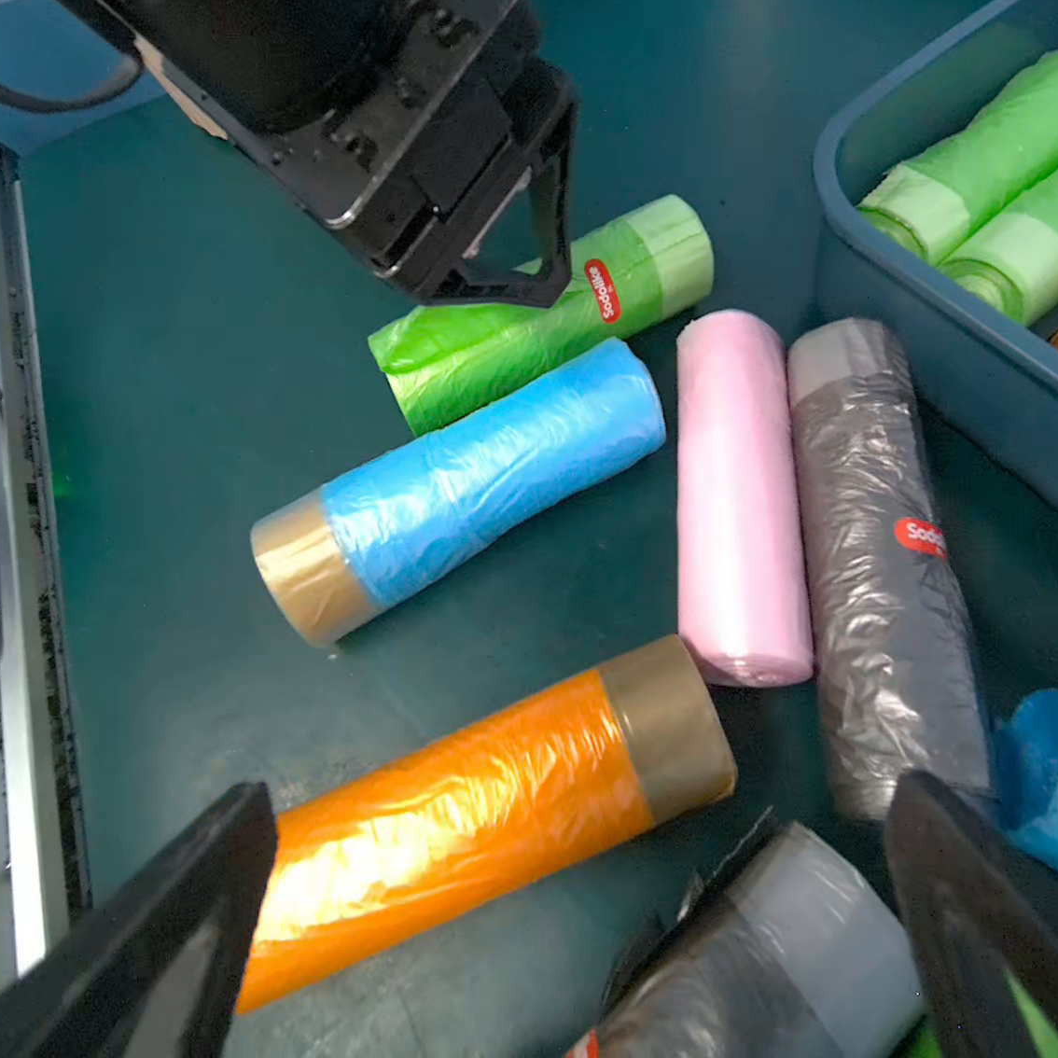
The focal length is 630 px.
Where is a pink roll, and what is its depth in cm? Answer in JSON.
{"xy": [744, 601], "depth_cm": 20.0}
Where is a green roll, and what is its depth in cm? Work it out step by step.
Pixel: (457, 355)
Edges: (391, 386), (706, 233)
Size in pixels = √((706 - 391)² + (386 - 233)²) = 350 px
Real size ≈ 14.7 cm
Depth = focal length · real size / size in pixels = 630 · 14.7 / 350 = 26.5 cm
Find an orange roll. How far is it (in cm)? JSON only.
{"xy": [594, 760], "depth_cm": 17.7}
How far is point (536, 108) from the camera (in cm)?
16.3
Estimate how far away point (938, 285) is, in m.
0.203
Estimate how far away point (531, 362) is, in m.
0.267
